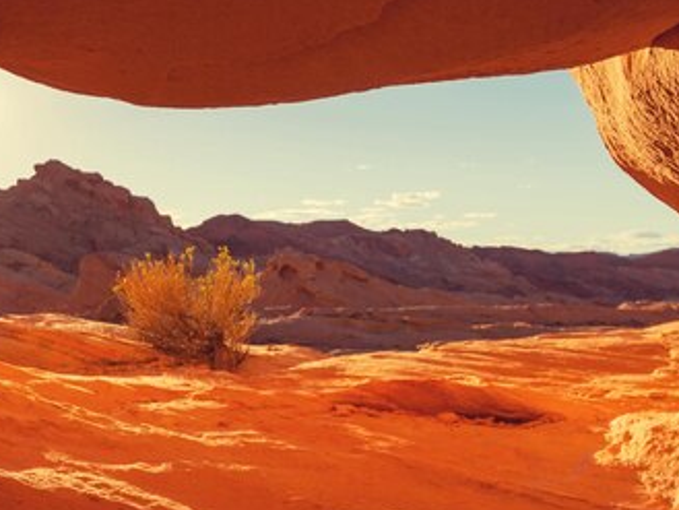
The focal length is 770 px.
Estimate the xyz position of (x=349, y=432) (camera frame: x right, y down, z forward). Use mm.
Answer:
(43, 885, 3882)

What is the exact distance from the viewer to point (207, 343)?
8110mm

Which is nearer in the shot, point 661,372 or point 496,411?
point 496,411

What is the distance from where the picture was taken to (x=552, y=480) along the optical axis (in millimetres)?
3361

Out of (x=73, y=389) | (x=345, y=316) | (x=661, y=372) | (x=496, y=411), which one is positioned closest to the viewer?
(x=73, y=389)

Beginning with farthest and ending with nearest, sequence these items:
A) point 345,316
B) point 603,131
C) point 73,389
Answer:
point 345,316 > point 73,389 > point 603,131

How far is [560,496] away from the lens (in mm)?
3142

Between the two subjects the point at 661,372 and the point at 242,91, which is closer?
the point at 242,91

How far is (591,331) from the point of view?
11.9 metres

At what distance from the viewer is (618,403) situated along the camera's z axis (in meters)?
5.55

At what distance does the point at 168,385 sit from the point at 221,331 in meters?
3.28

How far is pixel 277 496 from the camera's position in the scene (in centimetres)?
269

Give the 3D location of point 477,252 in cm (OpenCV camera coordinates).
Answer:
(736, -11, 4307)

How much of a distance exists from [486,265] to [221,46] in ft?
122

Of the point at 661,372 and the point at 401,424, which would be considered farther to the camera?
the point at 661,372

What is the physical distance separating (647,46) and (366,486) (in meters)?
1.80

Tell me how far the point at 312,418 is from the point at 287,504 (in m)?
1.53

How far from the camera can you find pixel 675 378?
6.73 metres

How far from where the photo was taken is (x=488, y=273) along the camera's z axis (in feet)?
121

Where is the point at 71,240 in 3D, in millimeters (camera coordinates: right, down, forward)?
(-11107, -595, 30962)

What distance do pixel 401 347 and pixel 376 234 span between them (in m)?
31.4

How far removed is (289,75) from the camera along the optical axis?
2.09 meters

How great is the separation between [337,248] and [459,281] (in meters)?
6.88
